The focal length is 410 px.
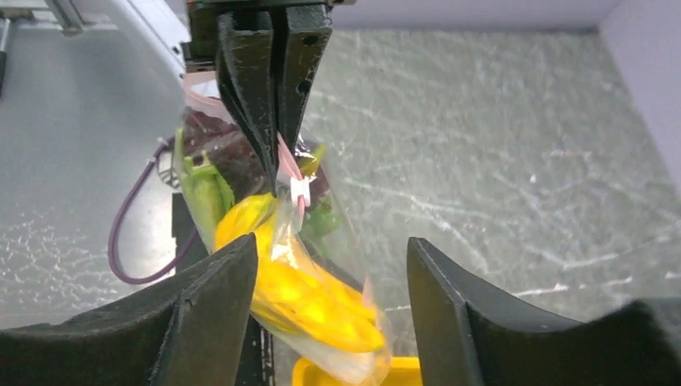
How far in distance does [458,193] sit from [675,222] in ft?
1.246

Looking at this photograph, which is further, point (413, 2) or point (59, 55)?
point (413, 2)

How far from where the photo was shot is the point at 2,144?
57.9 centimetres

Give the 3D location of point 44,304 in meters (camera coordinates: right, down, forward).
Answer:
(-0.361, 0.136, 0.500)

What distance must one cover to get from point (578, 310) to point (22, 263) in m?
0.753

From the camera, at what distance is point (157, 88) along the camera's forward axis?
64.7cm

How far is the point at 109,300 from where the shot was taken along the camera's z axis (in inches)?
20.08

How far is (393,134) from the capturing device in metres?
0.669

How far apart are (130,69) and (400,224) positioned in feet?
1.611

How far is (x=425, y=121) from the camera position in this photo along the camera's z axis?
68.8 centimetres

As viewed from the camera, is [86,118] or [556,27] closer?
[86,118]

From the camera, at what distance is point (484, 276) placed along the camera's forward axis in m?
0.586

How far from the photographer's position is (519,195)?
0.649 metres

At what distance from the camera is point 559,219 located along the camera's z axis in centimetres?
64.0

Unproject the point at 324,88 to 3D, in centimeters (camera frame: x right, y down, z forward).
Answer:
(-2.6, -17.6, 69.0)

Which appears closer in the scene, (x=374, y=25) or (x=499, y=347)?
(x=499, y=347)

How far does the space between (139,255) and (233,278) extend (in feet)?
1.578
